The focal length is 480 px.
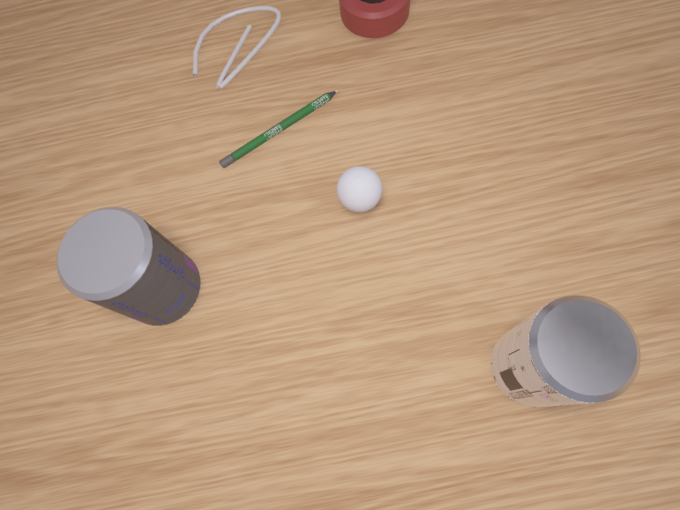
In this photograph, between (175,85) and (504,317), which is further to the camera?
(175,85)

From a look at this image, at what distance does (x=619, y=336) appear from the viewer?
0.296m

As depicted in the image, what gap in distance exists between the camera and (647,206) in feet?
1.469

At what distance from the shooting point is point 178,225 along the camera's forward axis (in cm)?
48.2

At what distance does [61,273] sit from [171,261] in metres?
0.078

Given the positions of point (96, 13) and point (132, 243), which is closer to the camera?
point (132, 243)

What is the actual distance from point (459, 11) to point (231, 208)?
0.332 m

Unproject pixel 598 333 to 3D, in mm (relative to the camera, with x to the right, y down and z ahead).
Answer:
(159, 48, 298)

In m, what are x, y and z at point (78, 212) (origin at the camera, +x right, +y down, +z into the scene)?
(-0.268, -0.044, 0.496)

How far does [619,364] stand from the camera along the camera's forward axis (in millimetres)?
291

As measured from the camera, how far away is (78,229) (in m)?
0.365

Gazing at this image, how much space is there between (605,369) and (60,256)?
379mm

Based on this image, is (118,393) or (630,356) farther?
(118,393)

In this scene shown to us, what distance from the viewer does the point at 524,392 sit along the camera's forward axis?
1.149 ft

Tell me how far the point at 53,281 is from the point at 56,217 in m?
0.068

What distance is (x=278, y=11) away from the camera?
1.810ft

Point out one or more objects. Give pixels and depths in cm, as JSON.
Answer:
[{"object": "can", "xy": [127, 267], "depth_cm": 35.2}, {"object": "pen", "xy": [276, 129], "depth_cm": 49.8}]

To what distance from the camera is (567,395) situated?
0.956ft
